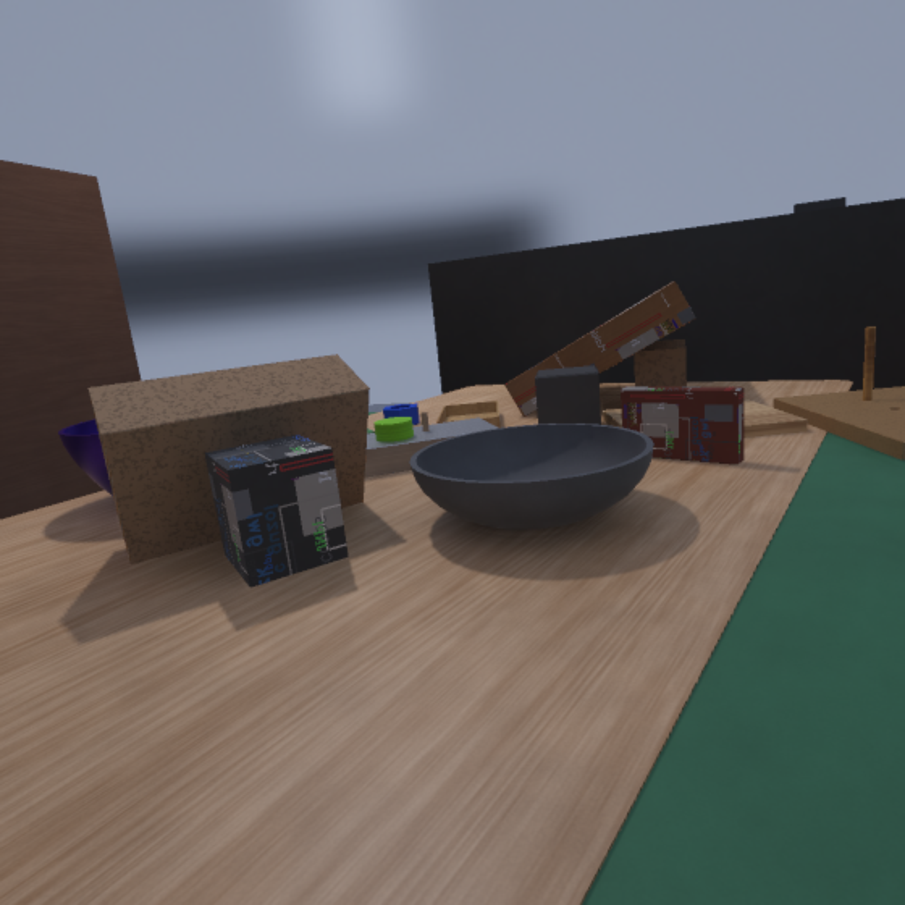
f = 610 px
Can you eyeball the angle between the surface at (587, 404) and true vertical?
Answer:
0 degrees
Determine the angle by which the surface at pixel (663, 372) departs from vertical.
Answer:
0 degrees
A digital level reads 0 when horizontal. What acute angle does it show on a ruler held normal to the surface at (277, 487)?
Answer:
0 degrees
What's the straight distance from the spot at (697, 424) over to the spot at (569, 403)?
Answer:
5 inches
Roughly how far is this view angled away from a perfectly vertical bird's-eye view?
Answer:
77 degrees
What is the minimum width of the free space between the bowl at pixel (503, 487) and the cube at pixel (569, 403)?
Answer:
4 inches
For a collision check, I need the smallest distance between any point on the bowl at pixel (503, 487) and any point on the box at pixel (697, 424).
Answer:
2 inches
